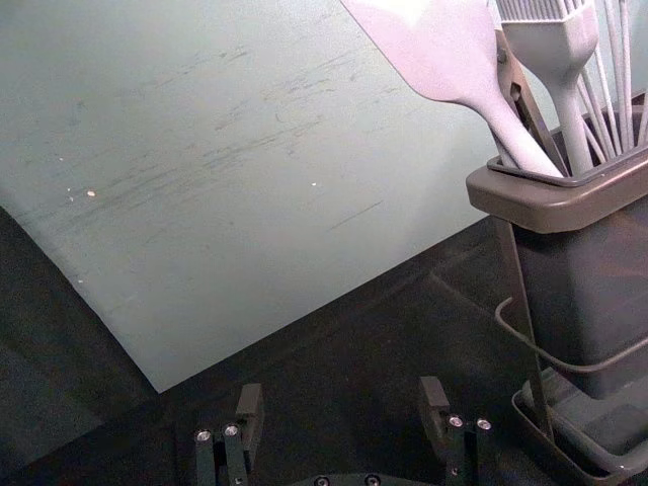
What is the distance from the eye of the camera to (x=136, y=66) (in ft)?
1.86

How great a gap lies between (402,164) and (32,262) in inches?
24.17

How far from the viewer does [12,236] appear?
1.783ft

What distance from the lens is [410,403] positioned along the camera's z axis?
311 mm

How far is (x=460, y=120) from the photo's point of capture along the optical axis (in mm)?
762

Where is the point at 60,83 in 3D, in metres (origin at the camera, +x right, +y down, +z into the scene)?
(-0.366, -0.212, 0.545)

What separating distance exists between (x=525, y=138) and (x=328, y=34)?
567 millimetres

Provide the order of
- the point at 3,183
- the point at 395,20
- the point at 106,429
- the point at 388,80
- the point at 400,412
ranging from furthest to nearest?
the point at 388,80
the point at 3,183
the point at 106,429
the point at 400,412
the point at 395,20

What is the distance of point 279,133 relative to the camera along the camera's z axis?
0.66m

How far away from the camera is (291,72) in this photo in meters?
0.64

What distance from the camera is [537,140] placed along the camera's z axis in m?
0.17

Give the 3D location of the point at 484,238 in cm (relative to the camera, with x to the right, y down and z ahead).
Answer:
(17.4, 0.2, 43.7)

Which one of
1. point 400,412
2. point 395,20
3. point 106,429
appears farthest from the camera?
point 106,429

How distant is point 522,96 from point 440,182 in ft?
2.12

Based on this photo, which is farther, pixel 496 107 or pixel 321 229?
pixel 321 229

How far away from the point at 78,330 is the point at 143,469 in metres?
0.35

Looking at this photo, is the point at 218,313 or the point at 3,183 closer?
the point at 3,183

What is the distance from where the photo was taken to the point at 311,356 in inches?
15.22

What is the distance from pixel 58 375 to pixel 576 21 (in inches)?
27.52

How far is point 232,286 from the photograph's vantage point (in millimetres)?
710

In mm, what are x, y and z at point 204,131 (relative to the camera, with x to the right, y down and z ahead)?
(-190, -166, 623)

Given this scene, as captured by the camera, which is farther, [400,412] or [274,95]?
[274,95]

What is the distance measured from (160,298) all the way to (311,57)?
47.2 centimetres
